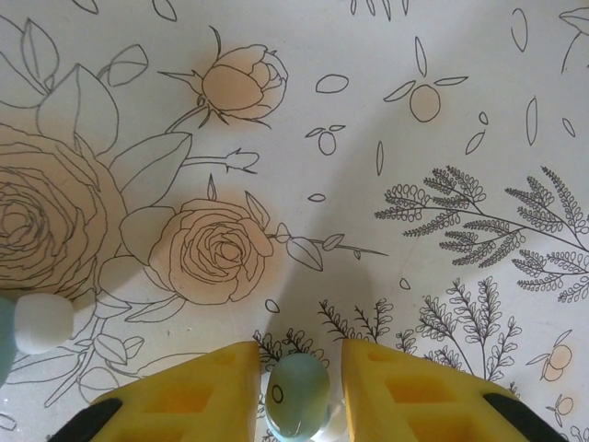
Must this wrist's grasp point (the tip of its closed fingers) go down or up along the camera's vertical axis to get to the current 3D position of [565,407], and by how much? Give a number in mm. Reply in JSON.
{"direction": "down", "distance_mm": 30}

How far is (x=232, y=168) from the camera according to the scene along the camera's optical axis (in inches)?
3.30

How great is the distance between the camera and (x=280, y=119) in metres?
0.084

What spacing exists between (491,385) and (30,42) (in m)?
0.111

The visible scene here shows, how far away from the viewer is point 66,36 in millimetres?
71

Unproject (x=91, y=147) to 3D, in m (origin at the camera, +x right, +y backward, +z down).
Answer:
(-0.044, -0.076, -0.016)

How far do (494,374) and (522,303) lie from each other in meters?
0.025

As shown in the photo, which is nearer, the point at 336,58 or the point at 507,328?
the point at 336,58

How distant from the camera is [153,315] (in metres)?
0.085

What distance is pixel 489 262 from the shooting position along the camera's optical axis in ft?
0.350

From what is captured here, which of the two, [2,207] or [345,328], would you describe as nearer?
[2,207]

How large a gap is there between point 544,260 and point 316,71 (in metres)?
0.091

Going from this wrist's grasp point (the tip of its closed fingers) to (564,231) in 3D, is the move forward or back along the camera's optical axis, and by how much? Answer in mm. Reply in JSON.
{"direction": "forward", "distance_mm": 18}

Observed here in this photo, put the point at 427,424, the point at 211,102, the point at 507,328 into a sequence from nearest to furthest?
the point at 427,424 → the point at 211,102 → the point at 507,328

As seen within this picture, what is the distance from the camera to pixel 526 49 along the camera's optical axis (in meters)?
0.097

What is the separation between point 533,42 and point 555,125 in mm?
24

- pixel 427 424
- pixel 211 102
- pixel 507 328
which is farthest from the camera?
pixel 507 328

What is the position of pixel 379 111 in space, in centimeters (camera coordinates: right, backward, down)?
(2.1, -9.0, -2.7)

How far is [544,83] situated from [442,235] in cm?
5.2

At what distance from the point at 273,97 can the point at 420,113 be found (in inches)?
1.52

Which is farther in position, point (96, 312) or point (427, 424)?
point (96, 312)

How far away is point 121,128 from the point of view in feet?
0.251

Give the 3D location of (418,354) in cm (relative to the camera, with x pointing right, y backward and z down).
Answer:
(3.6, -10.6, 4.0)

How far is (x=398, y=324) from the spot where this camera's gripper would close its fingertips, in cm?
3.0

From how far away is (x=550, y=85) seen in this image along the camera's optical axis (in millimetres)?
101

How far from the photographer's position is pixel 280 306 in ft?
0.304

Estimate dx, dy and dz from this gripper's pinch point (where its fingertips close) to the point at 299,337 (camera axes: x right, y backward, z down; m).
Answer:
(-0.001, -0.002, -0.005)
